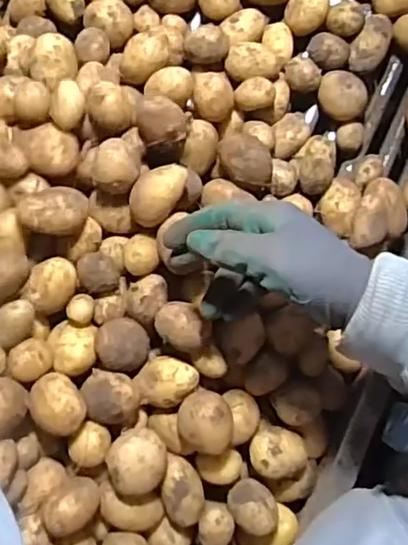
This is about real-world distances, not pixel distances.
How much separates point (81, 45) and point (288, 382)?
0.380m

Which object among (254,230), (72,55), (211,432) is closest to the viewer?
(254,230)

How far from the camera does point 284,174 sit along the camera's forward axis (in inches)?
22.62

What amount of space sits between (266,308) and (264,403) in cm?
8.8

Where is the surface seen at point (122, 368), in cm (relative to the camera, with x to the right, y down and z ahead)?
(-7.0, 8.1, 52.6)

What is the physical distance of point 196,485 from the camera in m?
0.541

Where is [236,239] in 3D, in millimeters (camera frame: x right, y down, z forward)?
(23, -23, 419)

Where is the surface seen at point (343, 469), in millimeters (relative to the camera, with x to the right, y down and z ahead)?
(128, 178, 562)

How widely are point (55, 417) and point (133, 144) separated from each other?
24.1 centimetres

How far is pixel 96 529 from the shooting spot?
0.546m

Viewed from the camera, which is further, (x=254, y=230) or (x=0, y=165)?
(x=0, y=165)

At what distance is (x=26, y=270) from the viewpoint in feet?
1.714

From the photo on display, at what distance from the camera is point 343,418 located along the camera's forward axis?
566 mm

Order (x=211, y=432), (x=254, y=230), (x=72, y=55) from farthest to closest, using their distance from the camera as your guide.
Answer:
(x=72, y=55), (x=211, y=432), (x=254, y=230)

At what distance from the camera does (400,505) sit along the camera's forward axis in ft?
1.376

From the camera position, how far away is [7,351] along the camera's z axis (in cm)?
51.8

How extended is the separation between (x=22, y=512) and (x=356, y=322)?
31.7cm

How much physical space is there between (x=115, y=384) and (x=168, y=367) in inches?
1.84

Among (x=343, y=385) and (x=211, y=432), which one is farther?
(x=343, y=385)

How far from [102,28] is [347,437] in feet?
1.517

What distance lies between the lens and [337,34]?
0.589m

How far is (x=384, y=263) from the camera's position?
15.73 inches
